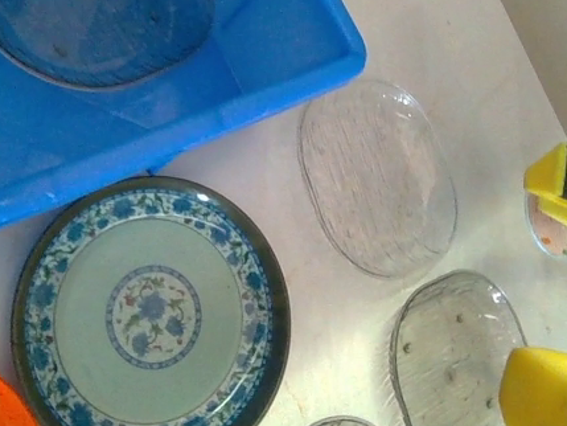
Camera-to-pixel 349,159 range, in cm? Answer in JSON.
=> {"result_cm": 39}
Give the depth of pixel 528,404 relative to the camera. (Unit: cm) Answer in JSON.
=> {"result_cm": 9}
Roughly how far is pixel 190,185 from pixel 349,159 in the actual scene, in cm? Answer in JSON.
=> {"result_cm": 14}
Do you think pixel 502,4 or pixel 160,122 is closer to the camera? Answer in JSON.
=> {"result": "pixel 160,122"}
